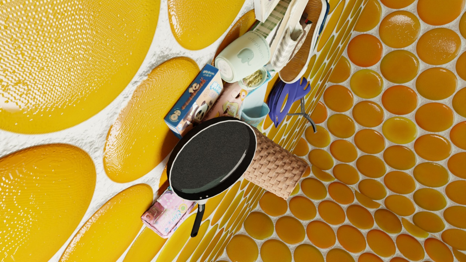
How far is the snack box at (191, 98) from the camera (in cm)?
70.0
